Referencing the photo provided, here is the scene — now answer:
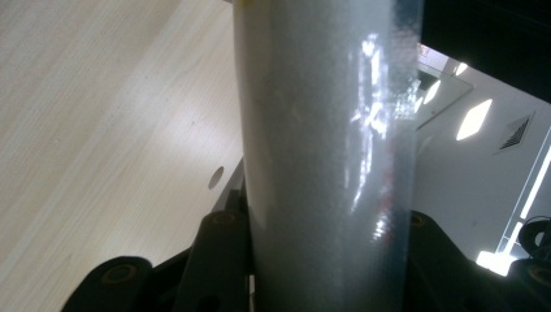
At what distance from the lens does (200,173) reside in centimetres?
48.0

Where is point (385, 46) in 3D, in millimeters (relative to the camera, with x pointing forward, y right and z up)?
(56, 22, 22)

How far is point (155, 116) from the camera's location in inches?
11.51

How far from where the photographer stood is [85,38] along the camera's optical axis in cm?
18.2

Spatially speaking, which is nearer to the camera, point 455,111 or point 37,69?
point 37,69

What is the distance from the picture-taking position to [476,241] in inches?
80.56

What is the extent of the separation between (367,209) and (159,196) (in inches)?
14.73

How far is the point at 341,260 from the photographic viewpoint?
6.3cm

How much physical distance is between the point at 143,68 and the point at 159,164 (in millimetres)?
137

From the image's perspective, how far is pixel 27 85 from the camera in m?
0.16

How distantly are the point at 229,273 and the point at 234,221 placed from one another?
19mm

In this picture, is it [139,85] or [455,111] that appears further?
[455,111]

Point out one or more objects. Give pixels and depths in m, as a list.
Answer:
- bag [325, 150]: 0.058 m

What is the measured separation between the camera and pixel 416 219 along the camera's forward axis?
0.258ft

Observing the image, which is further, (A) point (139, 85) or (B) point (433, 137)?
(B) point (433, 137)

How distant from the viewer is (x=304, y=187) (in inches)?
2.39

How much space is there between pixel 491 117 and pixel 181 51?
2750mm

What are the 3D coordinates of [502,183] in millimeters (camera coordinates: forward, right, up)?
(2026, 1643, -203)
